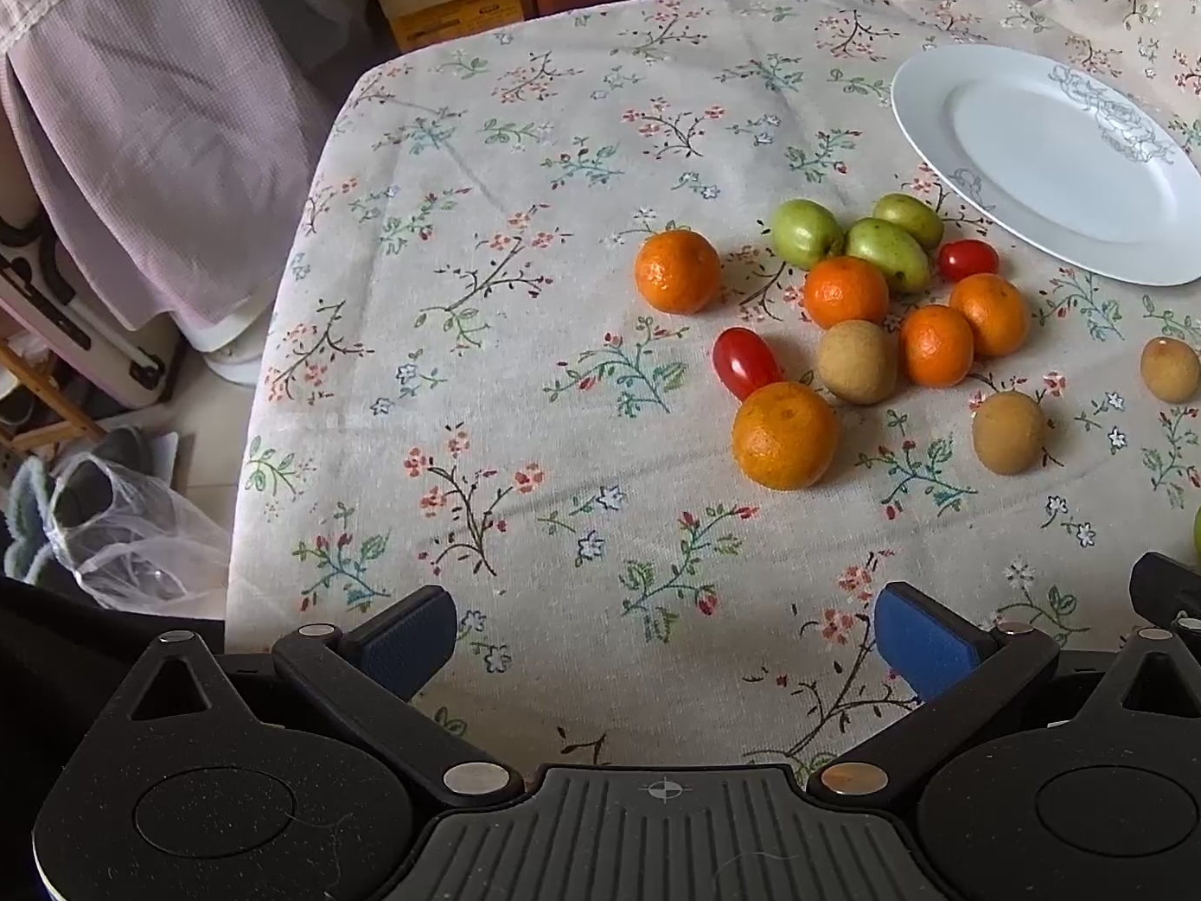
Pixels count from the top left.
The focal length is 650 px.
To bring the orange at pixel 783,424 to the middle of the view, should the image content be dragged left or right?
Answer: Left.
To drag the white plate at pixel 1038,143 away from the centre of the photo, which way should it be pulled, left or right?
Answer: Right.
